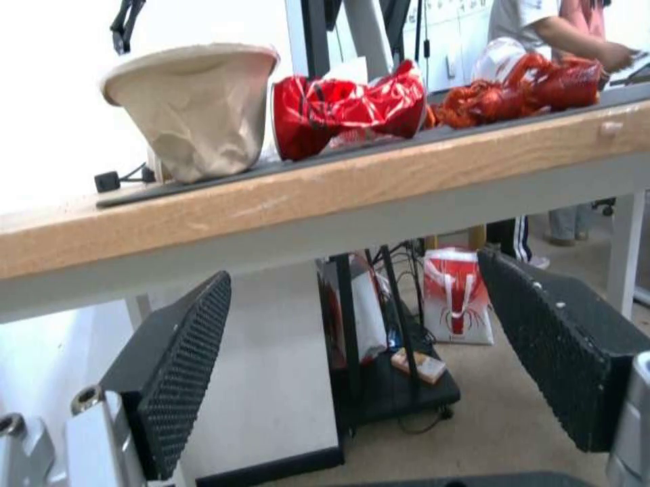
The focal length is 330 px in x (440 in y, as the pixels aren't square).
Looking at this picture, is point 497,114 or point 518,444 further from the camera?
point 518,444

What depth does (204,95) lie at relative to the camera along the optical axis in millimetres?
217

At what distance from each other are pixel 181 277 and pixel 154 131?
10.0 centimetres

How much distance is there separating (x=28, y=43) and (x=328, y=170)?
0.93m

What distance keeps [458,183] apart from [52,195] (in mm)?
976

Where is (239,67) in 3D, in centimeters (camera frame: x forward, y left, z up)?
(21.9, 5.8, 9.2)

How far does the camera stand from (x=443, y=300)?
140.5 centimetres

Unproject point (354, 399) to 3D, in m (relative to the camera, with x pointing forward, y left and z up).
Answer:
(1.119, -0.094, -0.380)

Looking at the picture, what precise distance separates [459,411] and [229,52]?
1.16 meters

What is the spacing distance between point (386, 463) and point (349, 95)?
91.4 centimetres

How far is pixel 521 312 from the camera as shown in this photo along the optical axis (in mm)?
101

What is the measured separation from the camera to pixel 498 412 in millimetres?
1082

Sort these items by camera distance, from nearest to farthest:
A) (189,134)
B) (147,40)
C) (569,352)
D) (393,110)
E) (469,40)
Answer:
(569,352)
(189,134)
(393,110)
(147,40)
(469,40)

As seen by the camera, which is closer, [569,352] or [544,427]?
[569,352]

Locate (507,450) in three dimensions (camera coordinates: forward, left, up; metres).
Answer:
(0.960, -0.527, -0.438)

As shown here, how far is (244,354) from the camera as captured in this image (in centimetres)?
92.6

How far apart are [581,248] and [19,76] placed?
2.71 metres

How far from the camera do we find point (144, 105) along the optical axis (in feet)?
0.70

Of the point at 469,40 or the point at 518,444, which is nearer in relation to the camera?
the point at 518,444

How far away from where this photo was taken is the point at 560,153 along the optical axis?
0.21m

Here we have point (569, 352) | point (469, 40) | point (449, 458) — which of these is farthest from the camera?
point (469, 40)

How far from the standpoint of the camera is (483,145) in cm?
20.3

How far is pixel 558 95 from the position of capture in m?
0.27
